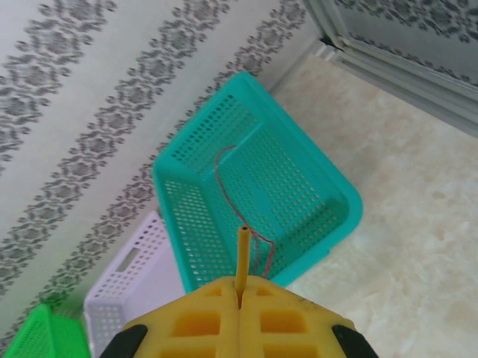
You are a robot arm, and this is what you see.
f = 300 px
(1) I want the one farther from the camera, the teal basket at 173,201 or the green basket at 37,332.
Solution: the green basket
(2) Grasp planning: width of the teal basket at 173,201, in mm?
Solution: 259mm
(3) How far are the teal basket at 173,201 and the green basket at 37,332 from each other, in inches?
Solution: 20.8in
